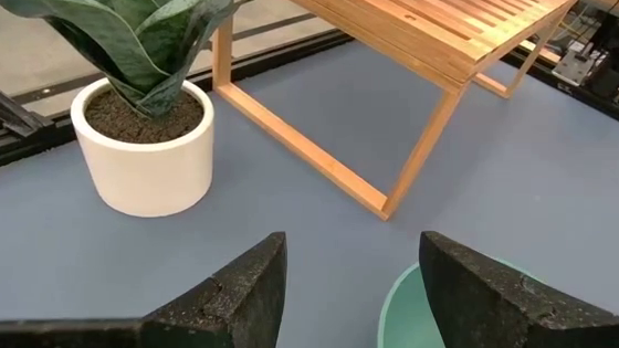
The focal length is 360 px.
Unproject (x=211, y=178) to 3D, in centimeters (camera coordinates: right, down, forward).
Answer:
(-8.8, 0.4, 32.6)

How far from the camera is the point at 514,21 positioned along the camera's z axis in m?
0.292

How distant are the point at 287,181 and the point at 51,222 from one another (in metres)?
0.189

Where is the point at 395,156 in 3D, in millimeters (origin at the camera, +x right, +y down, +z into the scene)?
(97, -20, 402)

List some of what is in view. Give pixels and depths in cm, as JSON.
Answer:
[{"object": "green bowl", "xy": [407, 326], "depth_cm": 23.6}]

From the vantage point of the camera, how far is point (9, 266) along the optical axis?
0.788 feet

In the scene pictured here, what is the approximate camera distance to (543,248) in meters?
0.351

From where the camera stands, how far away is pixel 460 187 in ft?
1.279

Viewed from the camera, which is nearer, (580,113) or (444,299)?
(444,299)

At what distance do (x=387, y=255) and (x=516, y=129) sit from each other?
33.1cm

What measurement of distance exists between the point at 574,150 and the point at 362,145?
333 mm

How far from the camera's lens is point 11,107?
302 millimetres

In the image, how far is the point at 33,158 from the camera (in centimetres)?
30.6

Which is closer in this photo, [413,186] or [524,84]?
[413,186]

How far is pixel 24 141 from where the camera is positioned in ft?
0.982

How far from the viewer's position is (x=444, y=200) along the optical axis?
37.0cm

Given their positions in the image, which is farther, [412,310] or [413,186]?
[413,186]

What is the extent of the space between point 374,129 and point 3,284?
1.179 ft
